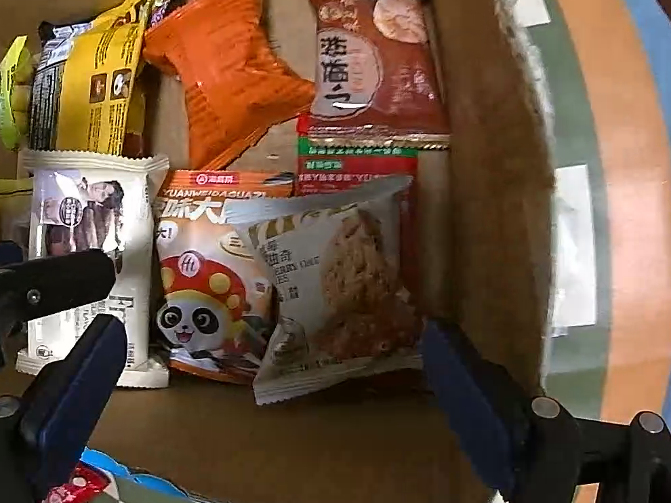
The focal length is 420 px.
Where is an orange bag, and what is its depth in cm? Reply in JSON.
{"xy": [240, 89], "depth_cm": 19.0}
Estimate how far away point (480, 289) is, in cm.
13.6
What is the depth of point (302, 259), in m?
0.159
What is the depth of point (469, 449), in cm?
7.5
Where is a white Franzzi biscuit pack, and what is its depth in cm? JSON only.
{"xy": [330, 249], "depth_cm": 15.8}
